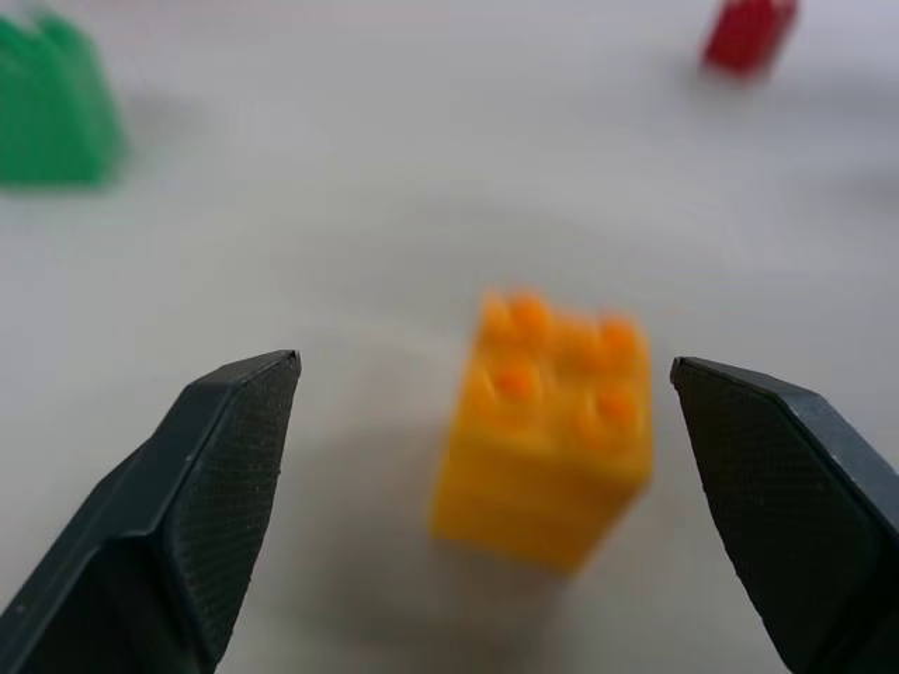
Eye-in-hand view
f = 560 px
The true width of the yellow block is 3.2 cm.
From one end to the other, the yellow block is roughly 4.9 cm.
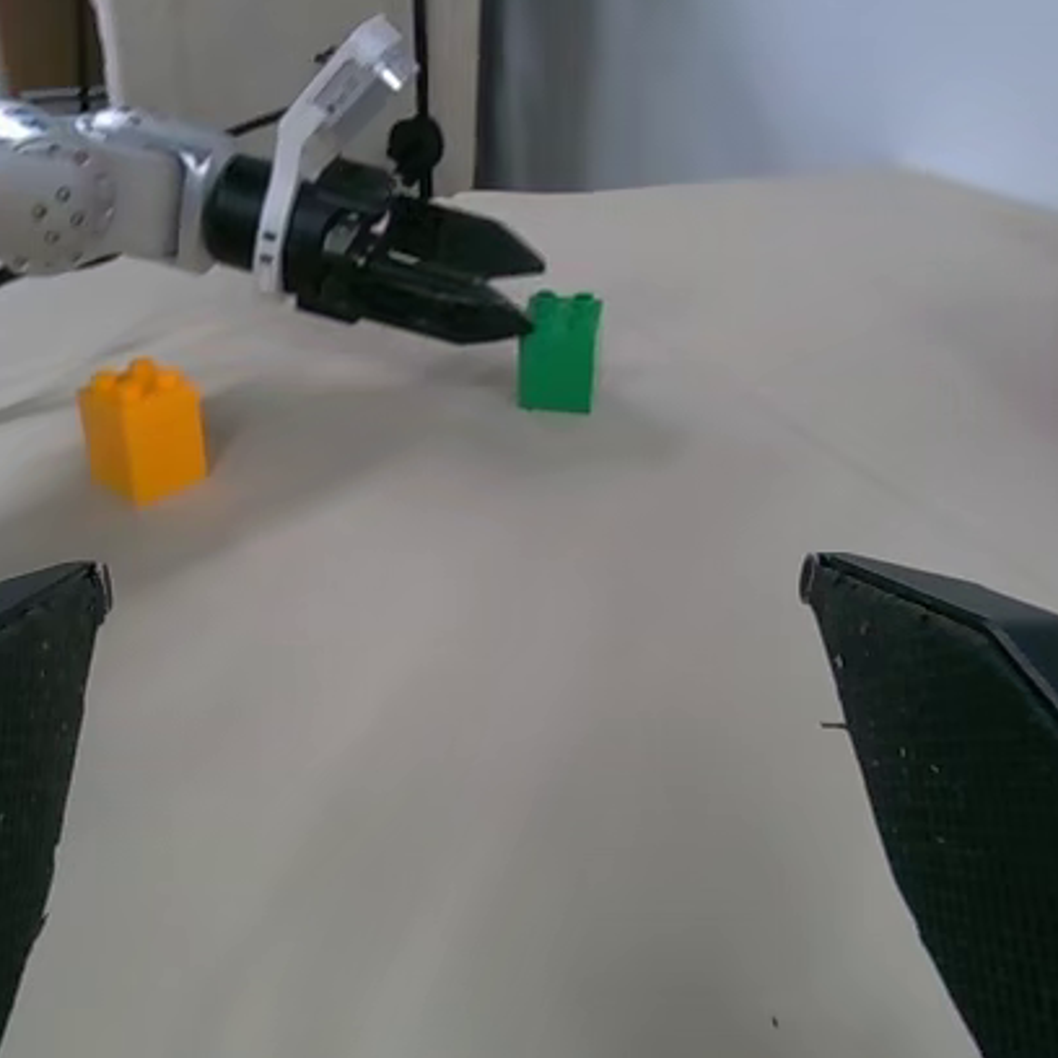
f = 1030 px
The true width of the green cube is 2.9 cm.
From one end to the other, the green cube is roughly 4.8 cm.
